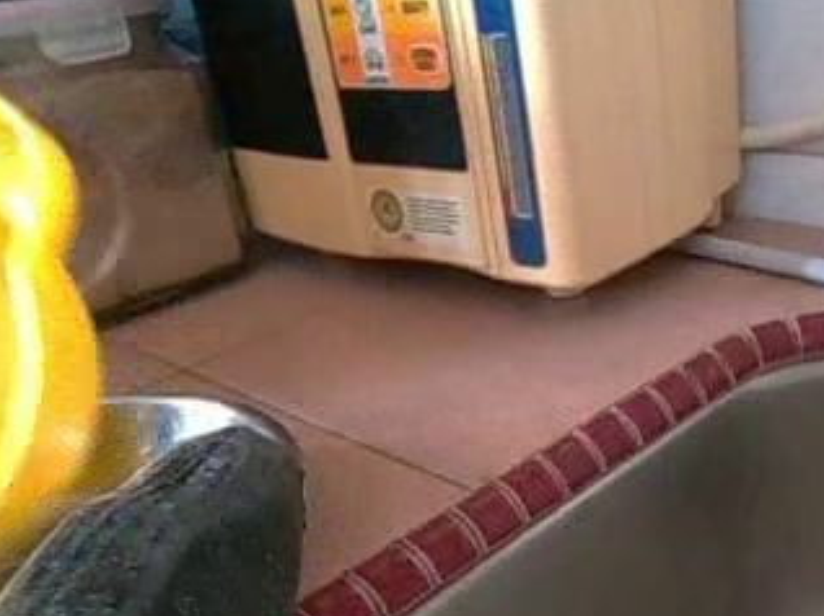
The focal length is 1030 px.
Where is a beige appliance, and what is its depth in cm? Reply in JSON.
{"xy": [467, 24], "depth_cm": 37.2}
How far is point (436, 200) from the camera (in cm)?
42.0
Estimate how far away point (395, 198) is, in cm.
43.6
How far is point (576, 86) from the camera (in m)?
0.373
